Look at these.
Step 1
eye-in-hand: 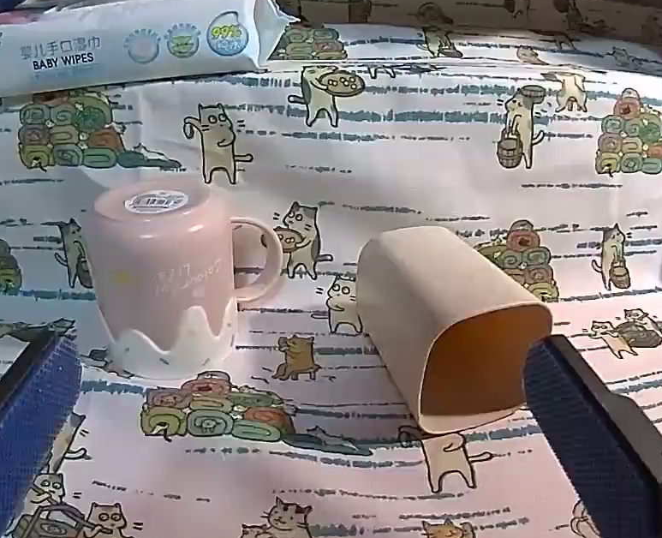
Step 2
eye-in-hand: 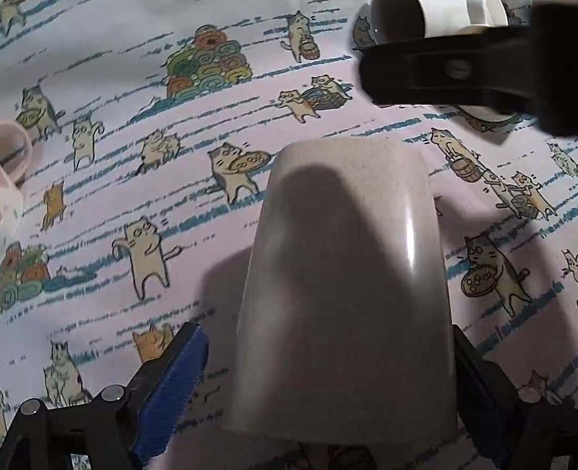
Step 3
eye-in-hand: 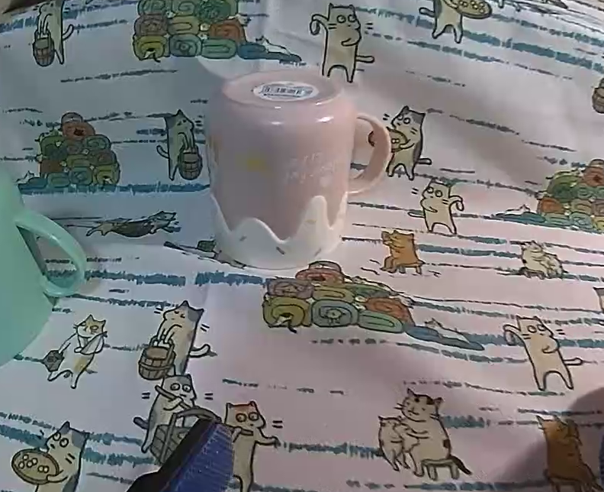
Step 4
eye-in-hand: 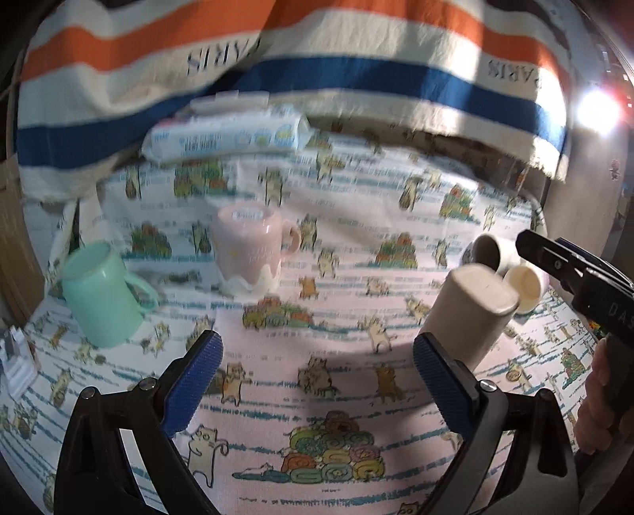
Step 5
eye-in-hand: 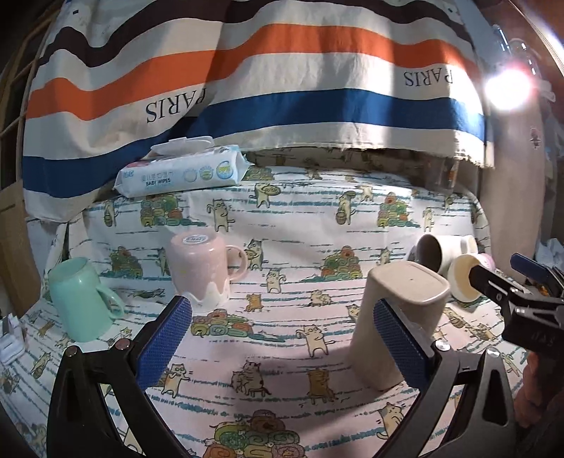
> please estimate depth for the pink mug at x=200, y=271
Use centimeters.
24.7 cm
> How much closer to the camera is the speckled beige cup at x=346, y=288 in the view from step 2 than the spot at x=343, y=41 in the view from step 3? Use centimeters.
19.3 cm
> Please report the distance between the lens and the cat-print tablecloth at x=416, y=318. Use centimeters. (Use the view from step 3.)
22.8 cm
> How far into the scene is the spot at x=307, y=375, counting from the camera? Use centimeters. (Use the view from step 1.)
28.7 cm
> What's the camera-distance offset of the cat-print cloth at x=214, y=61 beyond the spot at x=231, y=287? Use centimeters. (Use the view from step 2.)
8.6 cm
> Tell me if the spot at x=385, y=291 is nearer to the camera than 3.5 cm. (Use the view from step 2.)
no
